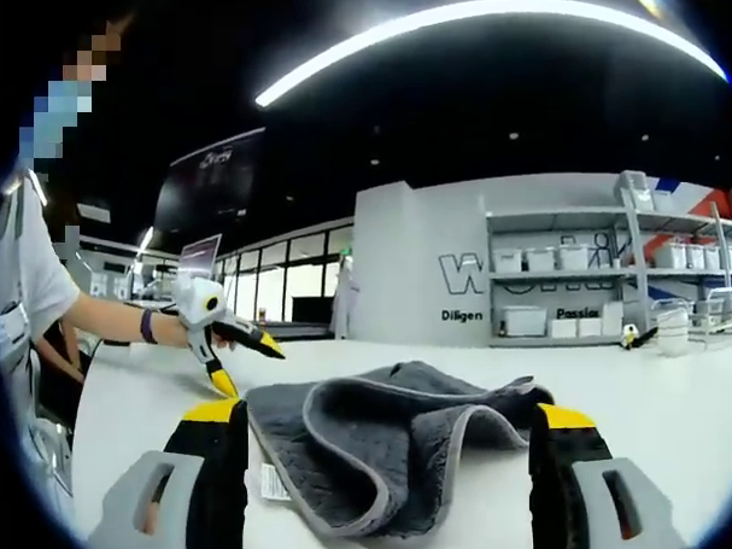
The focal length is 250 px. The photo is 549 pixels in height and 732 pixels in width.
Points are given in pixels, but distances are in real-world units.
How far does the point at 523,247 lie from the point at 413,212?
1.414m

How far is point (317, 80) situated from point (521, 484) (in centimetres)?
246.7

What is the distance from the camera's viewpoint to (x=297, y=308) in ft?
14.842

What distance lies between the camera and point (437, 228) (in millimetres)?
2944

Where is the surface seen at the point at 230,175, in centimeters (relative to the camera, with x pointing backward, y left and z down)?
(-76.1, 47.6, -35.1)

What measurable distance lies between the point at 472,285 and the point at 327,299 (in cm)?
239.4

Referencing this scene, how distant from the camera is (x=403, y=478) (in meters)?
0.123

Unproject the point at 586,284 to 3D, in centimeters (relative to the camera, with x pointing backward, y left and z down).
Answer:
(-191.3, -225.6, 5.5)

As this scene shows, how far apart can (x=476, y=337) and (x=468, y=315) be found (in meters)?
0.256

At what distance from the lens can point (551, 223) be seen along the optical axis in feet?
6.618

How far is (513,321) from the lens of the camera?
1.979 metres

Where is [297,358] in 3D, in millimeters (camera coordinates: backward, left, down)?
(-674, 196, 233)

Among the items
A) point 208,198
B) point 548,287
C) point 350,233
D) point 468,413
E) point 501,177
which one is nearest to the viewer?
point 468,413

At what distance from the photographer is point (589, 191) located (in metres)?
1.977

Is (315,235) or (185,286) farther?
(315,235)

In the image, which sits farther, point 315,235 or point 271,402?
point 315,235

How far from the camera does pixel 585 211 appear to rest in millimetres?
1599

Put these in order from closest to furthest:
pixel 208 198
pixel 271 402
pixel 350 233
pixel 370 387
pixel 370 387 → pixel 271 402 → pixel 208 198 → pixel 350 233

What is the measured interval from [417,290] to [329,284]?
189.0cm

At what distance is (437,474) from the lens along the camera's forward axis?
10.9 centimetres

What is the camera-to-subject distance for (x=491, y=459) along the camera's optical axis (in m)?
0.155

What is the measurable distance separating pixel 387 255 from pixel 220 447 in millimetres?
3029

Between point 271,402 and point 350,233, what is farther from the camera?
point 350,233
